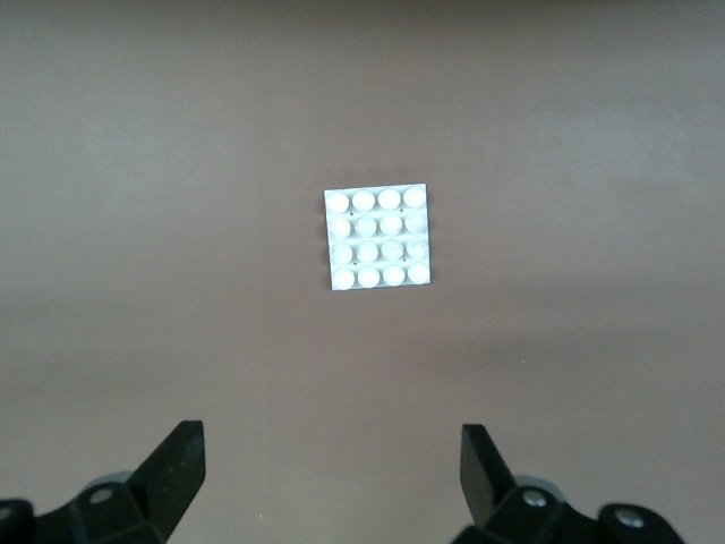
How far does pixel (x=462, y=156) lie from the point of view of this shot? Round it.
~22 inches.
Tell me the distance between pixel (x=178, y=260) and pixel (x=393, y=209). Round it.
~11 inches.
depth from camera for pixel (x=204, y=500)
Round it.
~24 inches.
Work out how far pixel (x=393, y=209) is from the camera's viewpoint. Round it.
~21 inches.
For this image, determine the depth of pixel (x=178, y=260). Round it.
~22 inches.
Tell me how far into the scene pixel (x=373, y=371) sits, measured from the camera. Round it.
~23 inches.
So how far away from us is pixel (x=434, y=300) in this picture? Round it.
~23 inches.
